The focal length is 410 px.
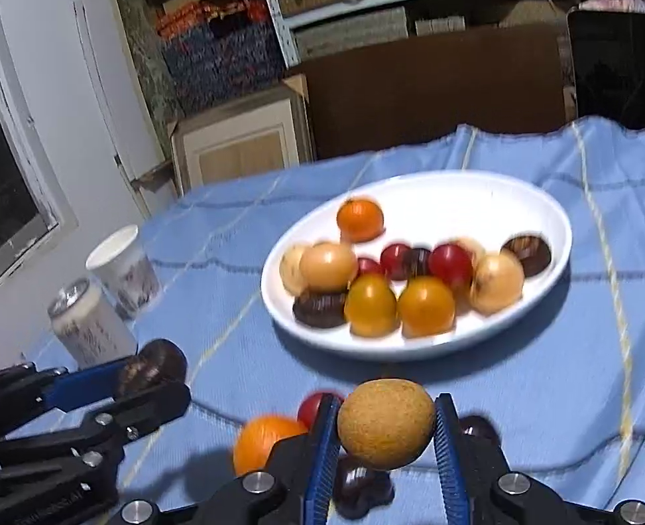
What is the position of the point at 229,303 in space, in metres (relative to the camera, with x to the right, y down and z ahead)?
(-0.092, 0.039, 0.393)

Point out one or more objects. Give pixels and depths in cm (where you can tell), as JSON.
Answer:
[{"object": "orange fruit", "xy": [263, 442]}, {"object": "tan round fruit", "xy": [386, 429], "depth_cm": 10.1}]

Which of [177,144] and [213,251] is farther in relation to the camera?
[177,144]

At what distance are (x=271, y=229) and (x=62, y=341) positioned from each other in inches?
11.19

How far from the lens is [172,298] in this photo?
447mm

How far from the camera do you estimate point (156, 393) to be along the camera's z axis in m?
0.166

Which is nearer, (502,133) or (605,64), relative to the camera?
(605,64)

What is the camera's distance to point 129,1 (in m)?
1.330

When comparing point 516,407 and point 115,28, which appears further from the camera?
point 115,28

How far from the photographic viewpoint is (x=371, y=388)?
0.113 m

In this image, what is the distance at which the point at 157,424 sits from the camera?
0.522 ft

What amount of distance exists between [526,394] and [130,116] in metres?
1.703

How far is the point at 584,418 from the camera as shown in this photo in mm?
177

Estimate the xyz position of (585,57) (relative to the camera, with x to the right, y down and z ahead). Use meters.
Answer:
(0.684, -0.591, 0.847)

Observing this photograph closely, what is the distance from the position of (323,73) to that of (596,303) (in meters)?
1.248

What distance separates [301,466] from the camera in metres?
0.084

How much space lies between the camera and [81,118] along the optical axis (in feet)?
4.199

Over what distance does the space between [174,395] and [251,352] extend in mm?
150
